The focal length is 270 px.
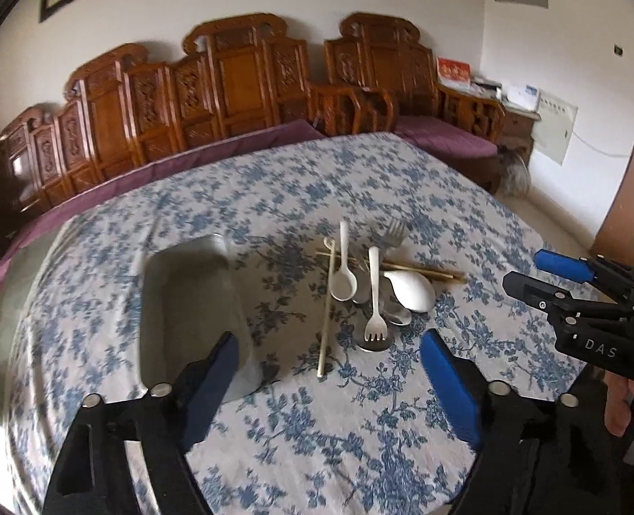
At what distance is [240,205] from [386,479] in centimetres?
48.7

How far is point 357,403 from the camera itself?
234 millimetres

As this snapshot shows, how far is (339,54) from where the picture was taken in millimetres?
1149

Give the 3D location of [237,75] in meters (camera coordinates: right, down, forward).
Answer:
(-0.395, -0.879, 1.065)

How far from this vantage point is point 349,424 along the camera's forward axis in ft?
0.72

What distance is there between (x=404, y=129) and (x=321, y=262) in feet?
3.22

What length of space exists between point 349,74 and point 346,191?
1103 millimetres

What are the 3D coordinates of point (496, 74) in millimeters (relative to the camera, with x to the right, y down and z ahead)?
(1272, -1344, 1315)

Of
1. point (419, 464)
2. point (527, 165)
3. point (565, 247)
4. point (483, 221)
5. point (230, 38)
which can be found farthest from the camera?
point (527, 165)

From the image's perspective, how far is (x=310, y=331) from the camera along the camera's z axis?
0.30 meters

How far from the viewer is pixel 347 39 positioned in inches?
43.68

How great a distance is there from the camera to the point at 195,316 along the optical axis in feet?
1.04

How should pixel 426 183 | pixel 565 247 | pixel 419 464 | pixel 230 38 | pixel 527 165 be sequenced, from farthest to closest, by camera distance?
pixel 527 165, pixel 565 247, pixel 230 38, pixel 426 183, pixel 419 464

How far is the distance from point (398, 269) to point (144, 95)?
138.2 cm

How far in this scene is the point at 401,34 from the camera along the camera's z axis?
1136mm

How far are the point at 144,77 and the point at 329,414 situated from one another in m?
1.50

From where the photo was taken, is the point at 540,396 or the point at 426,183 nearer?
the point at 540,396

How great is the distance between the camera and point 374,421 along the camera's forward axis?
8.61 inches

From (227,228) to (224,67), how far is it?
3.545 ft

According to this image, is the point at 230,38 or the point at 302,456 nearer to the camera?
the point at 302,456

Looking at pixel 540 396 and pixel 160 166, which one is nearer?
pixel 540 396

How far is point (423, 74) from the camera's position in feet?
4.25

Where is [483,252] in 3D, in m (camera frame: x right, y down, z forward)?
(0.266, -0.009, 0.377)
